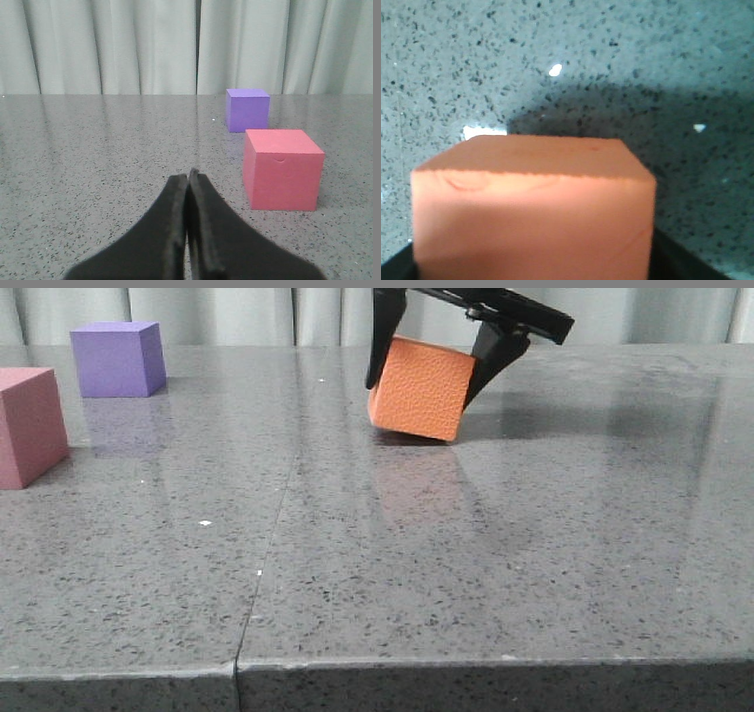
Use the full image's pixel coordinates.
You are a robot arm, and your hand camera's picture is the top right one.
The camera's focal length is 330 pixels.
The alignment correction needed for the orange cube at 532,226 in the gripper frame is 0.3 cm to the left and 2.8 cm up.
